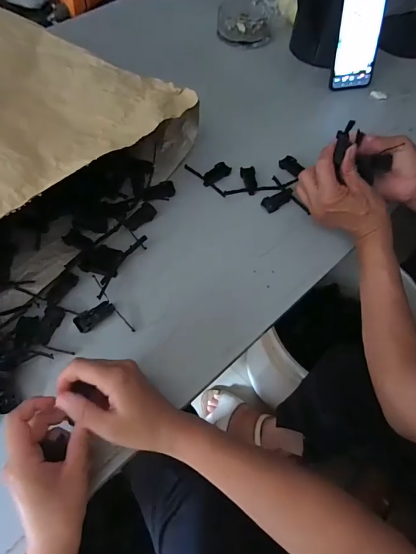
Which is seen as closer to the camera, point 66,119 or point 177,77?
point 66,119

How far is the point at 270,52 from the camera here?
2.443 feet

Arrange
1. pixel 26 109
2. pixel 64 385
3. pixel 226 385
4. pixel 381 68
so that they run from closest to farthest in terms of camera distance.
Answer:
pixel 64 385 < pixel 26 109 < pixel 381 68 < pixel 226 385

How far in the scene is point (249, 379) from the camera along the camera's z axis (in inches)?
36.88

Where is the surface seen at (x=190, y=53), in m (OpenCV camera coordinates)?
(-0.038, -0.480, 0.772)

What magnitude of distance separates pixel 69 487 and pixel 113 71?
0.512 metres

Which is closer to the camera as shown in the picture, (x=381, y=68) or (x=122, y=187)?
(x=122, y=187)

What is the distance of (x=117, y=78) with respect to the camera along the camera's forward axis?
0.500 m

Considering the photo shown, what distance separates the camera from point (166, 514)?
0.424 metres

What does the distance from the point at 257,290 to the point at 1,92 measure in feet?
1.280

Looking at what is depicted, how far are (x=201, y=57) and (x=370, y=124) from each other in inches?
15.03

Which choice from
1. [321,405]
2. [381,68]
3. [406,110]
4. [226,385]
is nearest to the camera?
[321,405]

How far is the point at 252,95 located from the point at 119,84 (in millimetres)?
374

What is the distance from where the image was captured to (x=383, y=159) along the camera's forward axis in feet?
1.565

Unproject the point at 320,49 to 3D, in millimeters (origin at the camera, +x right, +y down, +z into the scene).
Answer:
(209, -423, 680)

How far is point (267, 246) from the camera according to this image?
483 millimetres

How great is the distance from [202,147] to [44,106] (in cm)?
43.3

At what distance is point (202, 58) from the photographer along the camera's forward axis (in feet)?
2.537

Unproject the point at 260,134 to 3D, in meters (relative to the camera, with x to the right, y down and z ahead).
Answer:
(0.114, -0.308, 0.787)

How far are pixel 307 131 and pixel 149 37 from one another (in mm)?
390

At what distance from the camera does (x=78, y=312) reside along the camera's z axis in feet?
1.387

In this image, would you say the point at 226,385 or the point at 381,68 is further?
the point at 226,385

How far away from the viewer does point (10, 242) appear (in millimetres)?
436
